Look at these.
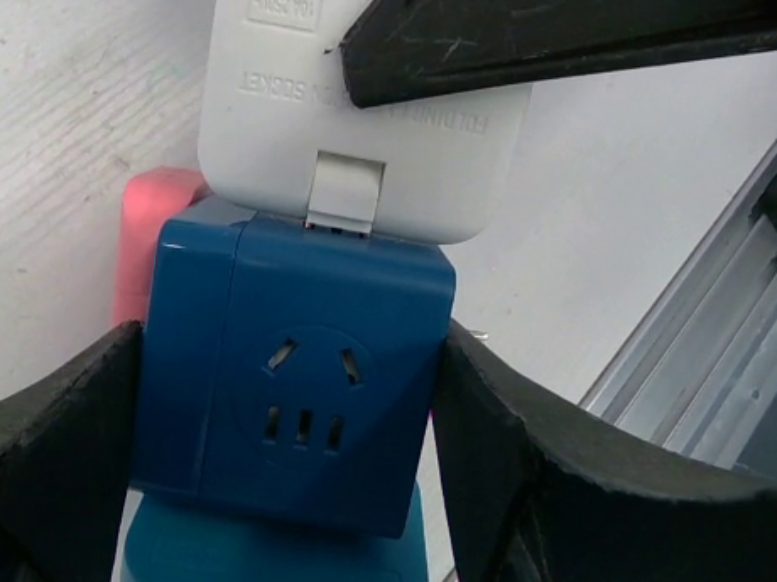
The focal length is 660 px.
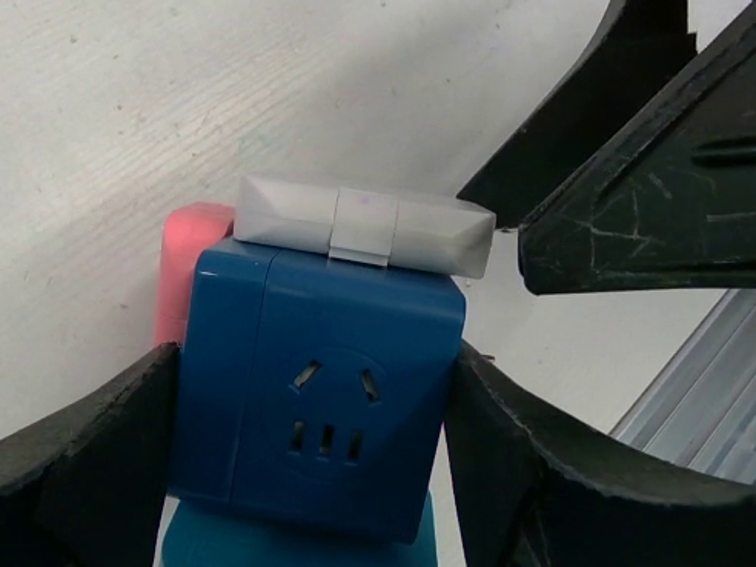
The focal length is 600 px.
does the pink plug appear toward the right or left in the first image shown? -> left
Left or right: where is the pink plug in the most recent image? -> left
